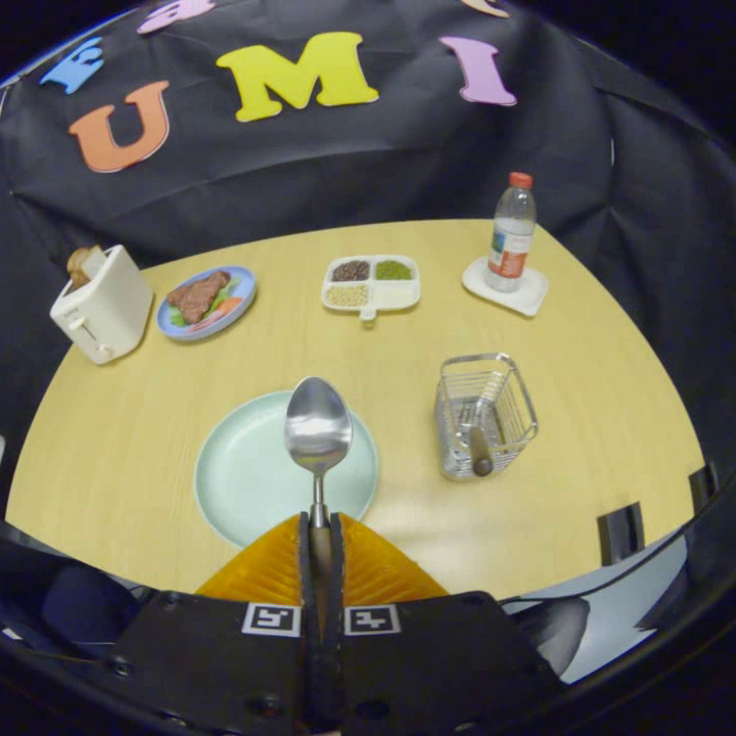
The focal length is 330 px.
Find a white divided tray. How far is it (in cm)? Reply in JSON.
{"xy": [373, 283], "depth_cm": 50.9}
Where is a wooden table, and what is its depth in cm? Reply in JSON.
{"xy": [130, 440], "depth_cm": 39.9}
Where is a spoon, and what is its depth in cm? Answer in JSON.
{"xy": [318, 434], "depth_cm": 16.0}
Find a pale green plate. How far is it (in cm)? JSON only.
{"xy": [242, 480], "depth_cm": 33.4}
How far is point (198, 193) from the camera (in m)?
0.677
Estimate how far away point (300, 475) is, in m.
0.332
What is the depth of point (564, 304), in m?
0.437
